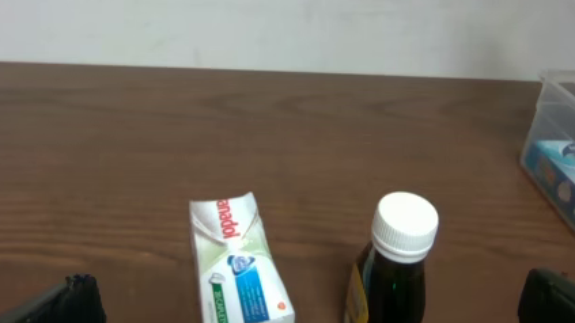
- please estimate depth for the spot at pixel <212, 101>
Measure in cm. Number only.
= 53
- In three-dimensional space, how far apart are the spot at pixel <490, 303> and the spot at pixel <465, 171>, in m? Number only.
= 0.16
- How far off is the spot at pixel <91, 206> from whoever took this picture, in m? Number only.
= 0.37
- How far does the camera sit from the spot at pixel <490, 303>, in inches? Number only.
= 12
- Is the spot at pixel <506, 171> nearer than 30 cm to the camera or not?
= no
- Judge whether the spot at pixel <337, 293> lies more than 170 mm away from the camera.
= yes
